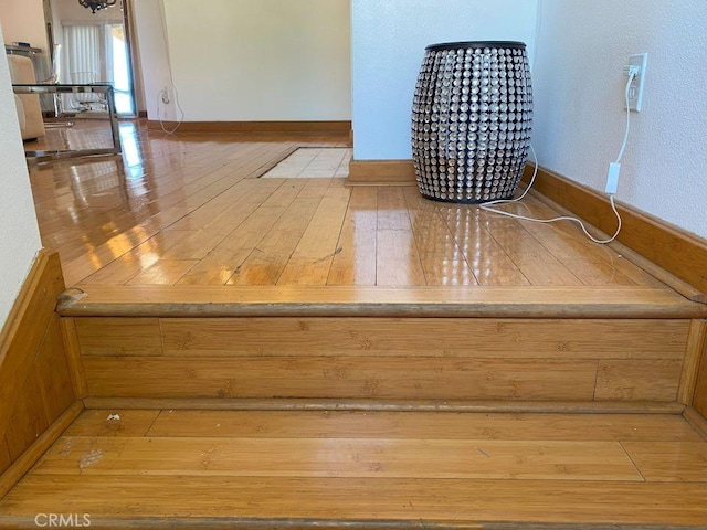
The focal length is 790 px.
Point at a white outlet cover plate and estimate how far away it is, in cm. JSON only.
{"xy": [639, 81], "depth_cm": 149.6}
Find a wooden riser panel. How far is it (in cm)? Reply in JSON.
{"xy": [384, 357], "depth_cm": 129.2}
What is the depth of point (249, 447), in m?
1.21
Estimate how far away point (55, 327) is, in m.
1.29
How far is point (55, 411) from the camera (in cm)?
126.5
